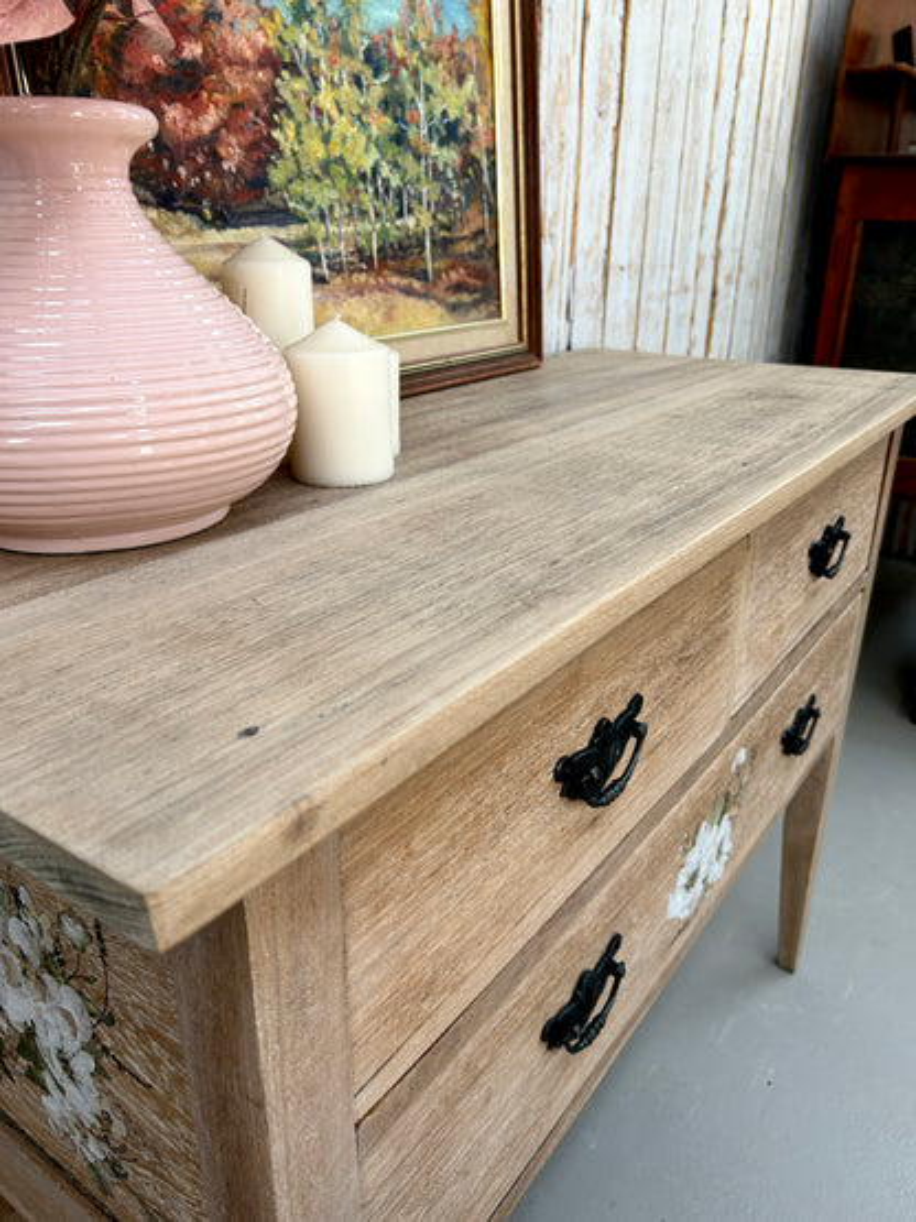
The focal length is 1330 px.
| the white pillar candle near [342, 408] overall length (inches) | 4.4 |
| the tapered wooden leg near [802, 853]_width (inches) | 1.6 |
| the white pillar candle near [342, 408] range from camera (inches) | 34.8 |
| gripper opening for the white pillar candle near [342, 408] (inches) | 2.4 |
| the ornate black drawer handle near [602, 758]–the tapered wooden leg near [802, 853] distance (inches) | 31.7 |
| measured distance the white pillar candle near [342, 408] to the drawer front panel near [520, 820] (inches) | 11.9 |
